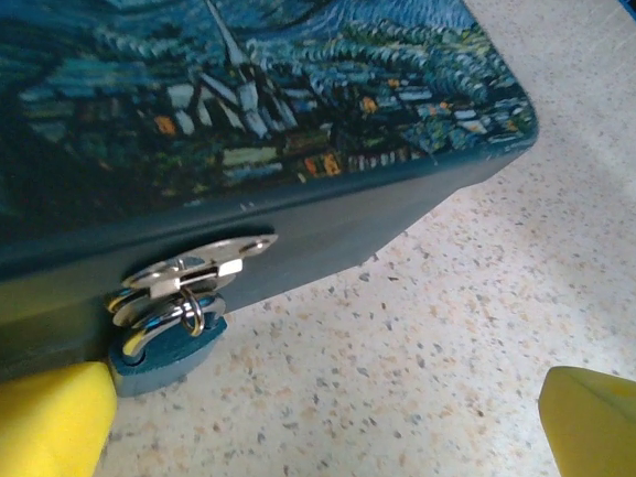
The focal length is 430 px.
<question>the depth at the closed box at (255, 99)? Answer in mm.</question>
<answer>Approx. 63 millimetres.</answer>
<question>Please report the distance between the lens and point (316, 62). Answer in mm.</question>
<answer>Approx. 72 millimetres.</answer>
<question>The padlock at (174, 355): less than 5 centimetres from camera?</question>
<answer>No.</answer>
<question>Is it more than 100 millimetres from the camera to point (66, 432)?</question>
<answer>No.</answer>
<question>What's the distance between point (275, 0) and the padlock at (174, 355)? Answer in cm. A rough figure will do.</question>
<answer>Approx. 7 centimetres.</answer>
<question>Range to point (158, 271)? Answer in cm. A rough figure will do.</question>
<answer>Approx. 6 centimetres.</answer>
